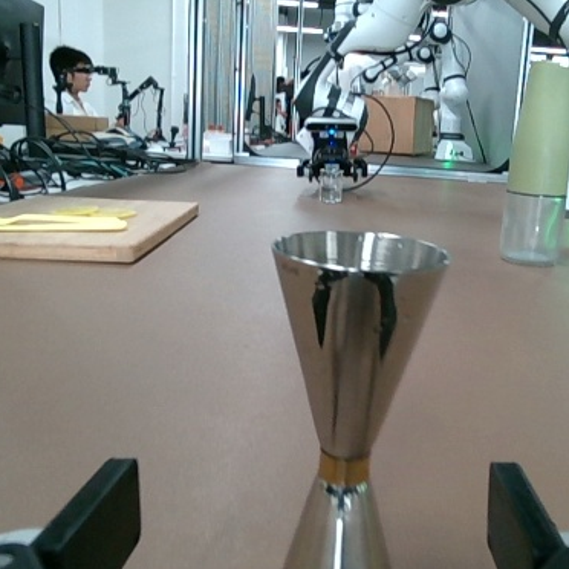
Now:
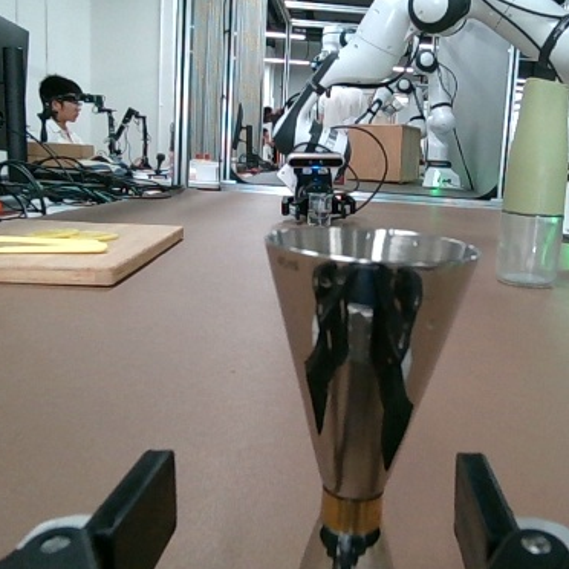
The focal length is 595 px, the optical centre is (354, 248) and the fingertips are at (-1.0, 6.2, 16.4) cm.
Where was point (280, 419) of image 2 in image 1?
[288, 390]
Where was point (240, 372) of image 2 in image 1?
[253, 346]
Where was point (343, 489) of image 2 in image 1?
[336, 449]
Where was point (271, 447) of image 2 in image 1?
[280, 415]
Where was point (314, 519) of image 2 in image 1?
[314, 475]
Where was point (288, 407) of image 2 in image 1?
[295, 380]
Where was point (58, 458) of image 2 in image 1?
[93, 421]
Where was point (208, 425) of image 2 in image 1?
[225, 395]
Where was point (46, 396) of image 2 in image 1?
[78, 367]
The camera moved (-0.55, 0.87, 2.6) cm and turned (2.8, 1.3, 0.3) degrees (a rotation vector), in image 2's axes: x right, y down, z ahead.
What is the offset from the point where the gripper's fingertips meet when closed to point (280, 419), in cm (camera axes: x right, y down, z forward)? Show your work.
Same point in image 1: (288, 390)
Lens distortion: small
With the camera's turn undone = (288, 390) rotated by (-2.8, -1.3, -0.3) degrees = (274, 422)
Parallax in x = 274 - 280 = -6 px, too small to triangulate
Depth ~ 29.9 cm
Right of the camera = (x - centre x) * depth / focal length = (280 - 354) * 29.9 / 595 = -3.7 cm
Down from the camera = (y - centre y) * depth / focal length = (419 - 248) * 29.9 / 595 = 8.6 cm
Offset = (right, down, depth) - fingertips = (-3.7, 8.6, 29.9) - (-1.0, 6.2, 16.4) = (-2.7, 2.4, 13.5) cm
If I closed now, would that point be between the fingertips? no
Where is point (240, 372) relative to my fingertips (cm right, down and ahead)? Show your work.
Same point in image 1: (253, 346)
Lens distortion: small
With the camera's turn undone = (253, 346) rotated by (-2.8, -1.3, -0.3) degrees = (239, 377)
Parallax in y = 377 - 372 = 5 px, too small to triangulate
Depth ~ 36.1 cm
Right of the camera = (x - centre x) * depth / focal length = (240 - 354) * 36.1 / 595 = -6.9 cm
Down from the camera = (y - centre y) * depth / focal length = (372 - 248) * 36.1 / 595 = 7.5 cm
Offset = (right, down, depth) - fingertips = (-6.9, 7.5, 36.1) - (-1.0, 6.2, 16.4) = (-5.9, 1.3, 19.7) cm
If I closed now, would that point be between the fingertips? no
